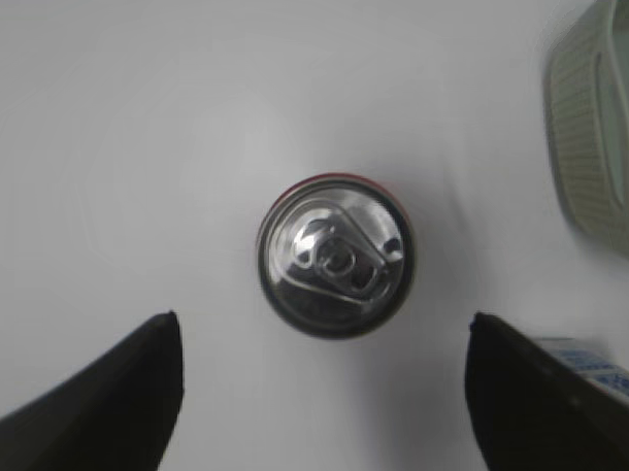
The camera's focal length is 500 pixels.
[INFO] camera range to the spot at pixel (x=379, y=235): 15.9 cm
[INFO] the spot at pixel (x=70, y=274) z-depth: 31.5 cm
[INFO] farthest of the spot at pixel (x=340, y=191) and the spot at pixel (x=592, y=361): the spot at pixel (x=592, y=361)
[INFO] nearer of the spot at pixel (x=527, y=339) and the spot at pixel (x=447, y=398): the spot at pixel (x=527, y=339)
